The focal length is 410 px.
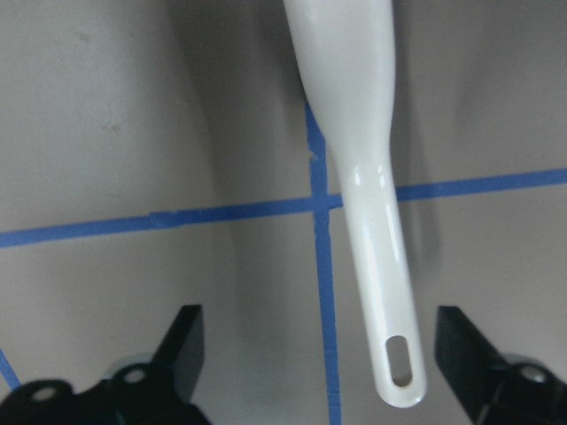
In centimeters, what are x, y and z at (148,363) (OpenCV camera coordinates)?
(-3.6, 3.8, 10.4)

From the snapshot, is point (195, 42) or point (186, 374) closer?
point (186, 374)

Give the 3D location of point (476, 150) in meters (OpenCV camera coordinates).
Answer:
(0.106, -0.035, 0.236)

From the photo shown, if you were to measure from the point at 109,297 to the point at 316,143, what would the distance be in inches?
6.70

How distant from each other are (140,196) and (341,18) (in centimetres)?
15.3

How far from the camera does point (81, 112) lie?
8.61 inches

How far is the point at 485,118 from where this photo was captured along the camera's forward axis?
0.747 feet

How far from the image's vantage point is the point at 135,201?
0.799 feet

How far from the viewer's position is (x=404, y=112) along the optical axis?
224mm

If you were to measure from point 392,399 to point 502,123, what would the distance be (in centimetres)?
15.9

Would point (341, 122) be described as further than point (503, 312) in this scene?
No

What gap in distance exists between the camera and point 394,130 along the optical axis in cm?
22.9

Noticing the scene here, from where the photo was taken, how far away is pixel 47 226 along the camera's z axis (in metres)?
0.249

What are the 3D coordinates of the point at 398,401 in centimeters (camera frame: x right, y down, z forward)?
(5.3, 9.3, 20.2)

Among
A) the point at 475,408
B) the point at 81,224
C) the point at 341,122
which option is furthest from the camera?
the point at 81,224

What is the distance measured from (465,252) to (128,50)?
0.230 meters

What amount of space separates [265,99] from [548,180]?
17.4 centimetres

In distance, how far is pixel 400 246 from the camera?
190 millimetres

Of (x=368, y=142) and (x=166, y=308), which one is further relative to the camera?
(x=166, y=308)

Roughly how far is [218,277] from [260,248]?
36 millimetres

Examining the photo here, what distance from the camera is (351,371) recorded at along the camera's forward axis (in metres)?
0.314

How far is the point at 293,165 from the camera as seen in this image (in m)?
0.237

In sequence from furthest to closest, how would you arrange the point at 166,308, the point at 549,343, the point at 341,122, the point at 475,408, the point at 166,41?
1. the point at 549,343
2. the point at 166,308
3. the point at 166,41
4. the point at 341,122
5. the point at 475,408
